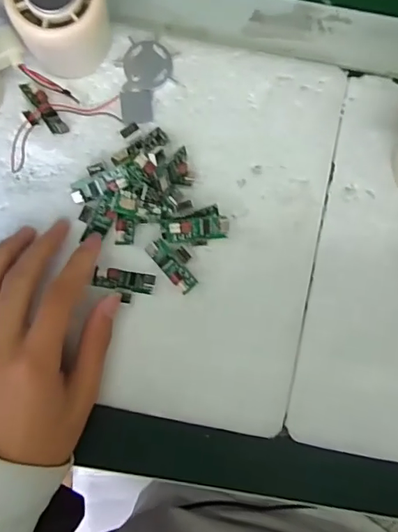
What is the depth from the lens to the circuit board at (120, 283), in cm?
31.3
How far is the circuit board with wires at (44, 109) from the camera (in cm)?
31.5
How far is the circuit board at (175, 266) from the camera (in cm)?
31.6
